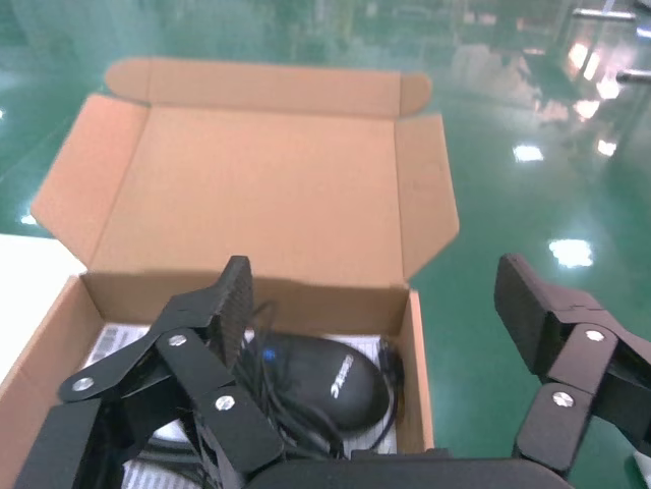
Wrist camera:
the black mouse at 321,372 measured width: 5 centimetres
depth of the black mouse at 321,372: 28 centimetres
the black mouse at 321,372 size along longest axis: 9 centimetres
